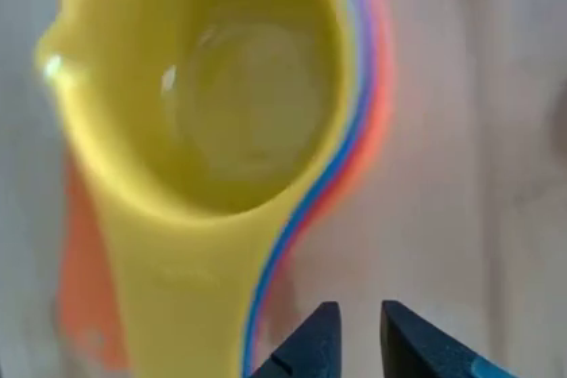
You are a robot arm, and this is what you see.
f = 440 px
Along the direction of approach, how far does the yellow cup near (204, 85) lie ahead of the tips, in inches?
2.8
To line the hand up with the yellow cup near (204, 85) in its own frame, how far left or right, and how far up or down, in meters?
0.054 to the left and 0.054 up
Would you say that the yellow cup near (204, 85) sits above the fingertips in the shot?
yes
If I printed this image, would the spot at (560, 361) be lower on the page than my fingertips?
yes
